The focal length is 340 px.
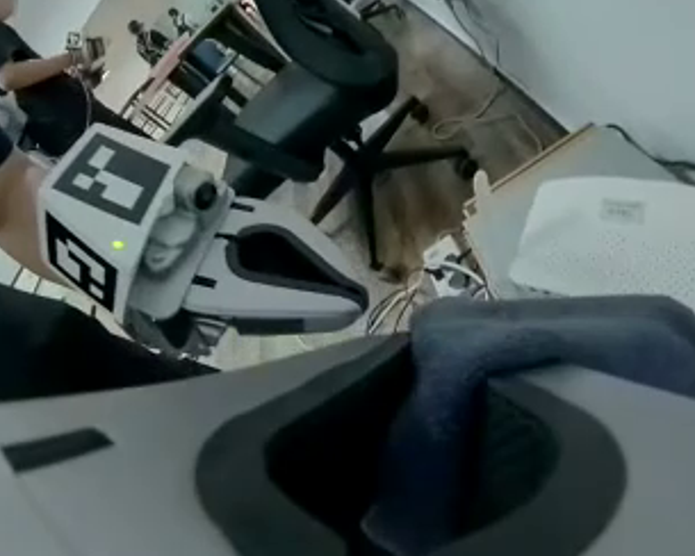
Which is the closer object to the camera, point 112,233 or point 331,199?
point 112,233

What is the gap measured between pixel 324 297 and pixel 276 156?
1.832 ft

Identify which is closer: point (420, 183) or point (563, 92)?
point (563, 92)

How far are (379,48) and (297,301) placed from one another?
67.1cm

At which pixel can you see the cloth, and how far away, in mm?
(552,340), 81 mm

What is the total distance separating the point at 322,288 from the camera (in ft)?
0.709

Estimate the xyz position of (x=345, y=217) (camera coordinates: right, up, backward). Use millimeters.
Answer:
(-11, 212, -1231)

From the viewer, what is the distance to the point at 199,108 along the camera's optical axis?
1.776ft

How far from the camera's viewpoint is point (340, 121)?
68.3cm

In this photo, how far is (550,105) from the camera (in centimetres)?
60.0

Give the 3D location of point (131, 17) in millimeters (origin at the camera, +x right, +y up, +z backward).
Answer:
(-2552, 2582, -2861)

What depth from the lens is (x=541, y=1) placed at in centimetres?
32.7

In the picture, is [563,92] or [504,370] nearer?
[504,370]

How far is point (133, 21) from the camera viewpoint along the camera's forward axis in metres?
2.897

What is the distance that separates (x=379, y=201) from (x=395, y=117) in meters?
0.299

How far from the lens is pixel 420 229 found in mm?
945

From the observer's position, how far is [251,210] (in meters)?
0.239

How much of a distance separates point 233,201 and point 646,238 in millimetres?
321
